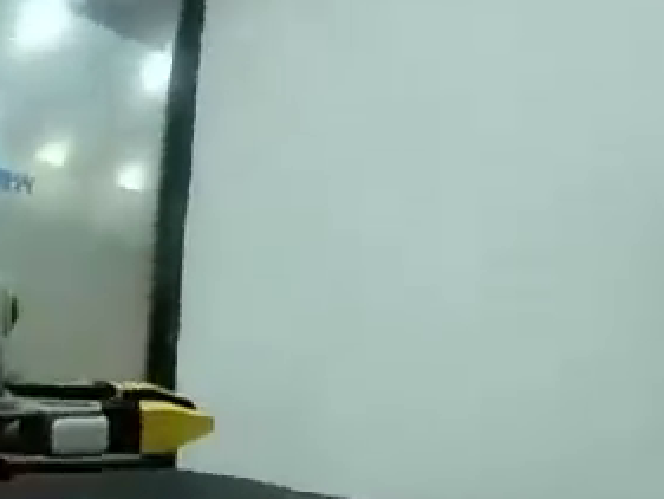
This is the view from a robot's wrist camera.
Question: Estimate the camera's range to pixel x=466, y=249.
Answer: 26.4 inches

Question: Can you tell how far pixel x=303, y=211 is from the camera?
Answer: 34.1 inches

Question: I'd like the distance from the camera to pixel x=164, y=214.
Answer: 41.5 inches

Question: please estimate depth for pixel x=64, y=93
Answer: 35.8 inches

